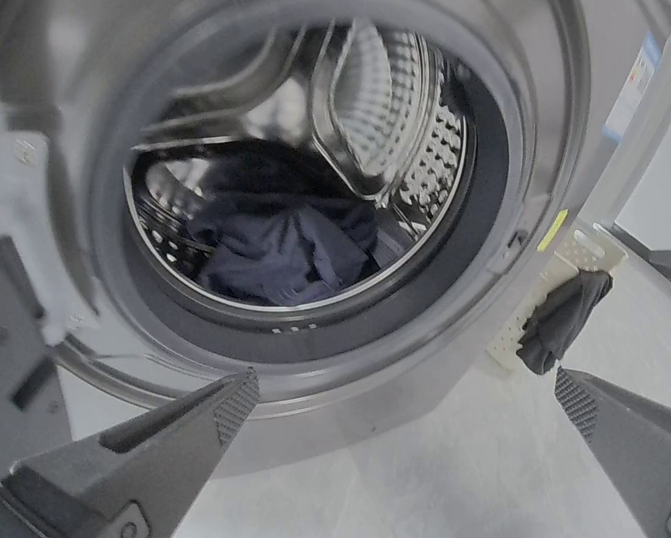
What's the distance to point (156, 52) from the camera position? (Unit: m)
About 0.105 m.

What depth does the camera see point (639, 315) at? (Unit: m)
About 1.063 m.

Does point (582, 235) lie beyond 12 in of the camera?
Yes.

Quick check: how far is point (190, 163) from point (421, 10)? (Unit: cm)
About 40.3 cm.

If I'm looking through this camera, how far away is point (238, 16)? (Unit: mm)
About 104 mm.

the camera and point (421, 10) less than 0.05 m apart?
No.

